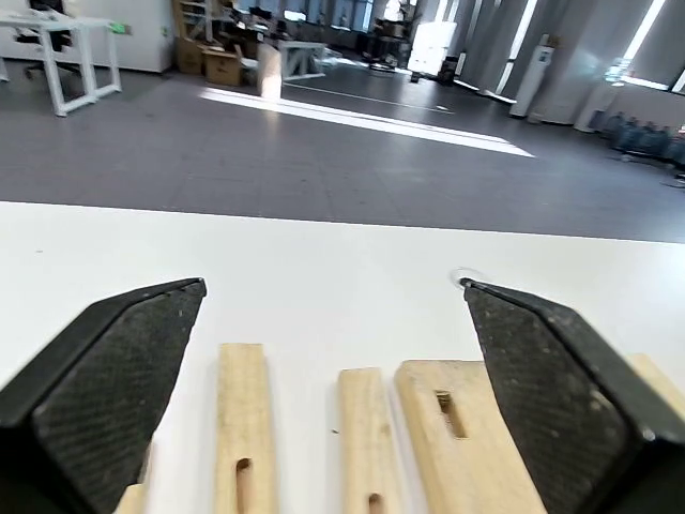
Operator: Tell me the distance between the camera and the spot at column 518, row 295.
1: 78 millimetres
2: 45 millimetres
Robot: 1
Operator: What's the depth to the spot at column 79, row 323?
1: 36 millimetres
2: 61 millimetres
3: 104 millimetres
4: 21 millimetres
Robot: 2
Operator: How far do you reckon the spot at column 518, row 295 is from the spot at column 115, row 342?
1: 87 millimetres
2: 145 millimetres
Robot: 1
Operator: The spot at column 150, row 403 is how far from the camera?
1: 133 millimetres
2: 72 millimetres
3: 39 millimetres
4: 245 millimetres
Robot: 2
